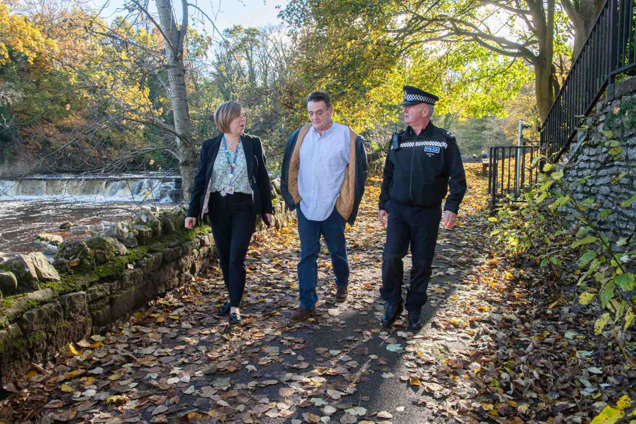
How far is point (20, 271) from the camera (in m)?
3.070
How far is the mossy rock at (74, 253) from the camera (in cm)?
364.1
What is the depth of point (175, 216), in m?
5.215
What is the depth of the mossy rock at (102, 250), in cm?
388.7
